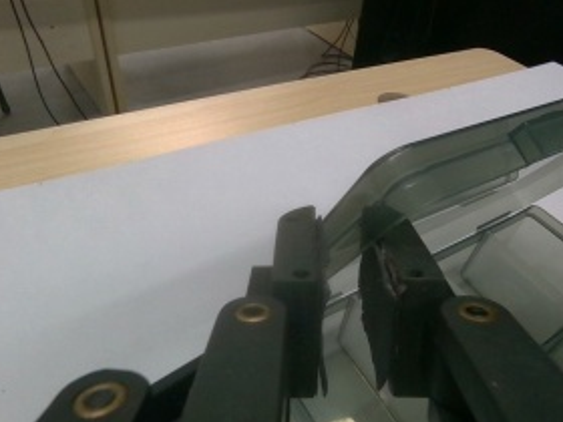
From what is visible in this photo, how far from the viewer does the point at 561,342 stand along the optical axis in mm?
218

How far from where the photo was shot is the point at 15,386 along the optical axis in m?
0.202

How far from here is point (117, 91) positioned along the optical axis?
4.786 ft

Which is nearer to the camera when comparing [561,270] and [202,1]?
[561,270]

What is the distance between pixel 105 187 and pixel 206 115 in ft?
0.492

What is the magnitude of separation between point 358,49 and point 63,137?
3.892ft

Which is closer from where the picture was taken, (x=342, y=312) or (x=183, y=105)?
(x=342, y=312)

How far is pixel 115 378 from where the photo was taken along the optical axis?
6.2cm

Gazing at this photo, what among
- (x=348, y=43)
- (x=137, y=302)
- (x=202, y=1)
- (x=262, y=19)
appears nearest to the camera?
(x=137, y=302)

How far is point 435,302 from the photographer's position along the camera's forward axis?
74 mm

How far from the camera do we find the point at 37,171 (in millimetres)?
345

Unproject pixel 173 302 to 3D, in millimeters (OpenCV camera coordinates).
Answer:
(-59, 50, 242)

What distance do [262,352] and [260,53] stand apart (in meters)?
2.075

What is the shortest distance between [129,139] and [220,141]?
3.46 inches

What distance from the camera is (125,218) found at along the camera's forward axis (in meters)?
0.286

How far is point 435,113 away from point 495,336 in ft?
1.312

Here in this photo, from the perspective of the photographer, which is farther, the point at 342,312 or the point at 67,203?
the point at 67,203

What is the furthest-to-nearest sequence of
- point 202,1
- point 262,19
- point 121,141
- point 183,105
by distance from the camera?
point 262,19, point 202,1, point 183,105, point 121,141

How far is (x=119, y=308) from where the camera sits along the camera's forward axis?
0.775ft

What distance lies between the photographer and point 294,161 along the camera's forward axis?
34.6 cm

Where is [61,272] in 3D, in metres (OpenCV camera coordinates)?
(-0.124, 0.035, 0.251)

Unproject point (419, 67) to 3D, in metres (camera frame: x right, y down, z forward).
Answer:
(0.176, -0.184, 0.553)

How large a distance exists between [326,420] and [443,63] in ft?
1.672
